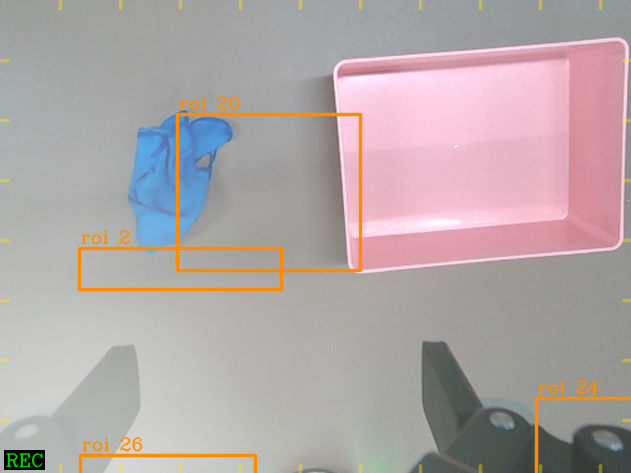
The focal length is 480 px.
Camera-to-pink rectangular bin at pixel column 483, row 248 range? approximately 22.7 inches
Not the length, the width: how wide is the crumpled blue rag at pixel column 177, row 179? approximately 3.8 inches
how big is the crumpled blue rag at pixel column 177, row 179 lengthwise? approximately 6.7 inches
